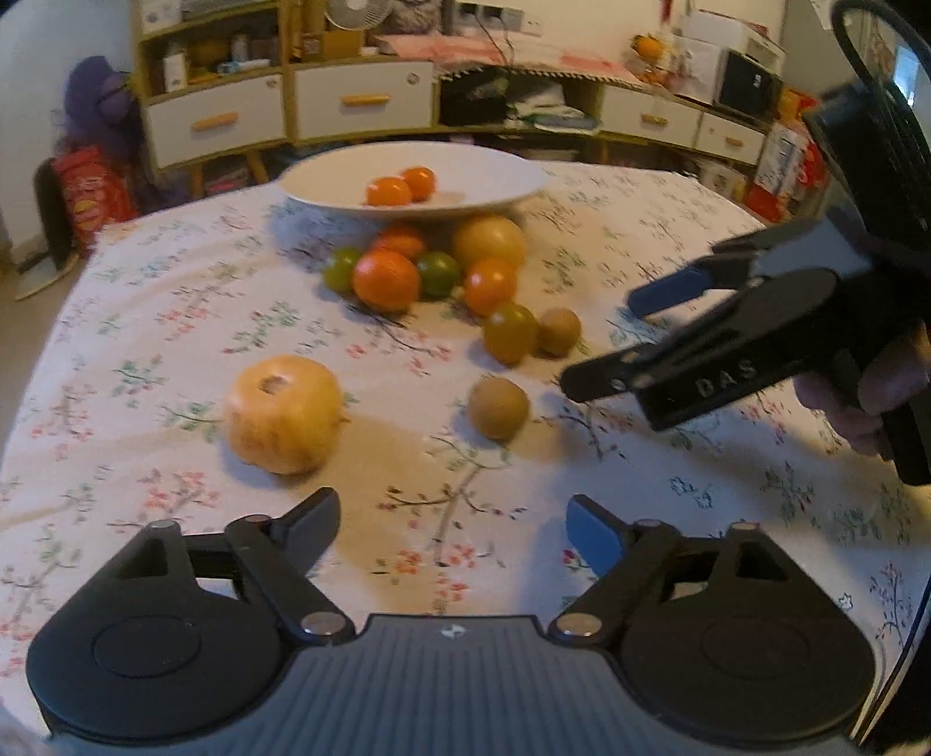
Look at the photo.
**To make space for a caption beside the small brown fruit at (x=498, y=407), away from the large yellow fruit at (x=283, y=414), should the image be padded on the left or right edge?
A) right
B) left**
A)

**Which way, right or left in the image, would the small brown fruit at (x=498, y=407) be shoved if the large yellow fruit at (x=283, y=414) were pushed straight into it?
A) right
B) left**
A)

